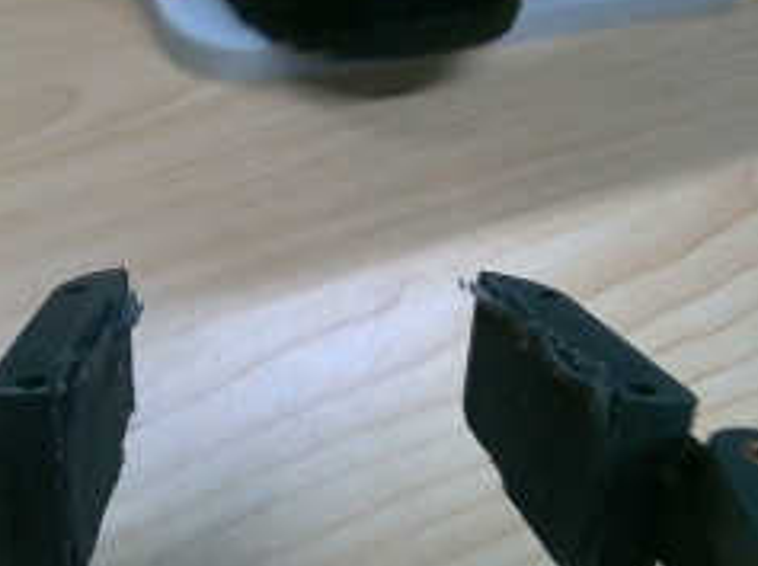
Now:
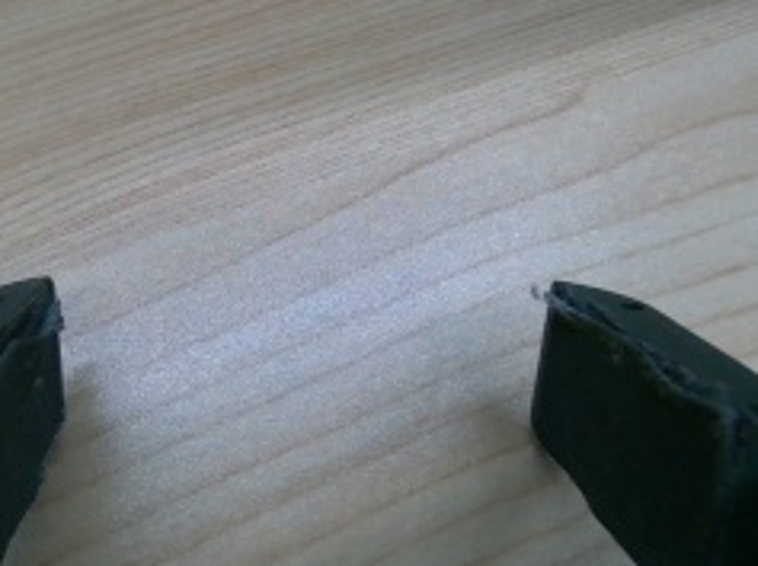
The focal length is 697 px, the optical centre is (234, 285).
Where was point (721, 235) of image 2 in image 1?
hidden
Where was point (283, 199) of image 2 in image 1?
[144, 392]
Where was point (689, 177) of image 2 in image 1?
hidden
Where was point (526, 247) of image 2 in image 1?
[345, 437]
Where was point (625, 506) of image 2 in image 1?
on the gripper
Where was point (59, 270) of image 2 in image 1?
out of view
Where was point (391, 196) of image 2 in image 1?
[236, 390]
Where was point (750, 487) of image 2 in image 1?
on the gripper
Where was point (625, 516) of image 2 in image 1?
on the gripper
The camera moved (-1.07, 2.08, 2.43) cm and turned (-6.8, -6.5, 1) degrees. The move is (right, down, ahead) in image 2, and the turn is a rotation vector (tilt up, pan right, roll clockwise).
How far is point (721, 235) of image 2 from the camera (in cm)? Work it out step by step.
Match in image 1: hidden, so can't triangulate
Depth by eye ≈ 12.4 cm
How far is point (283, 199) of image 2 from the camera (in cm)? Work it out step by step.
Match in image 1: (144, 392)
Lens distortion: small
With the camera's turn undone = (144, 392) rotated by (6.8, 6.5, -1) degrees = (225, 309)
Parallax in y = 309 - 199 = 110 px
Pixels from centre = 309 - 285 = 24 px
Depth = (focal length * move down - pixels from centre * move ahead) / parallax = (697 * 2.08 - 24 * 2.43) / 110 = (1449.76 - 58.32) / 110 = 1391.44 / 110 = 12.6 cm
